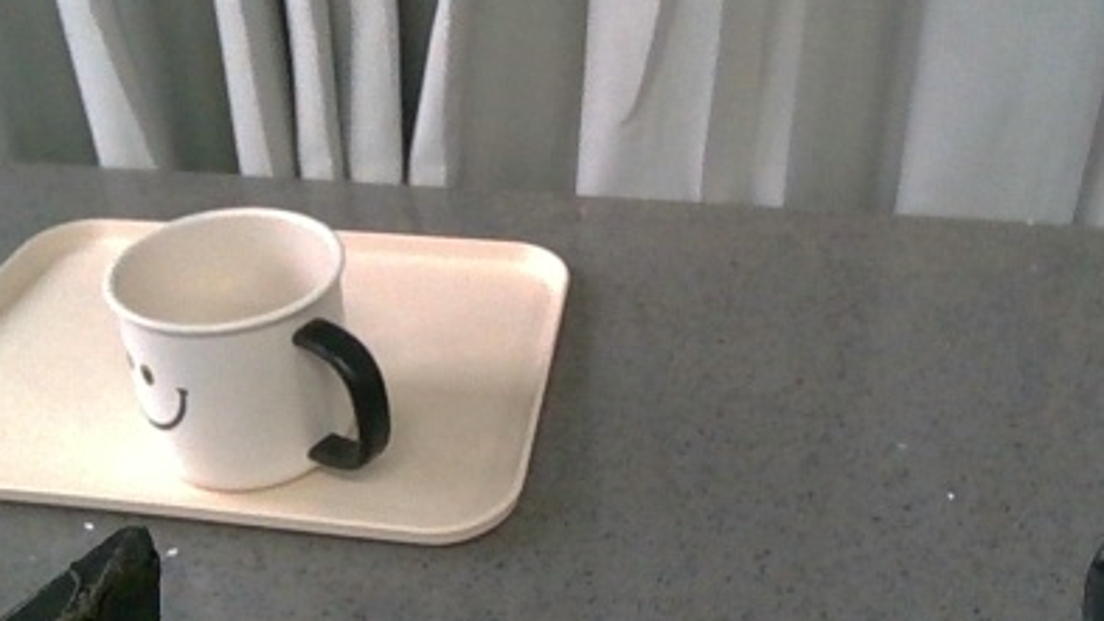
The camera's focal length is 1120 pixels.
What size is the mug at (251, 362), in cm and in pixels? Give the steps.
Actual size ≈ 12.1 cm
Edge pixels: (206, 213), (287, 479)
Size in pixels = √((287 − 206)² + (479 − 213)²) = 278 px
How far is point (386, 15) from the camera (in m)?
0.639
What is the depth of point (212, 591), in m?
0.416
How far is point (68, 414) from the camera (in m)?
0.505
